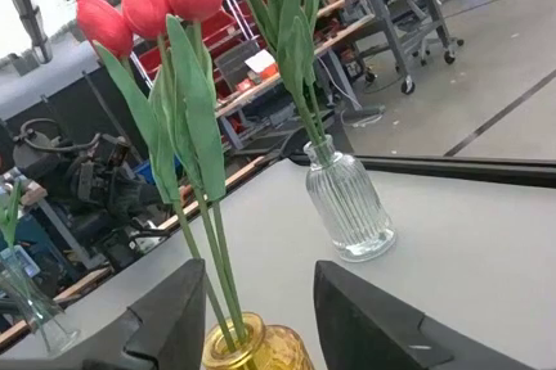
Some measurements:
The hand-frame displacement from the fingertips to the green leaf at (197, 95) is 2.5 centimeters left, 3.0 centimeters up and 14.4 centimeters forward.
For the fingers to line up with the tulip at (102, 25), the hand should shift 8.6 centimeters left.
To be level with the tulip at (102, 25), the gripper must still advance 18.5 centimeters.
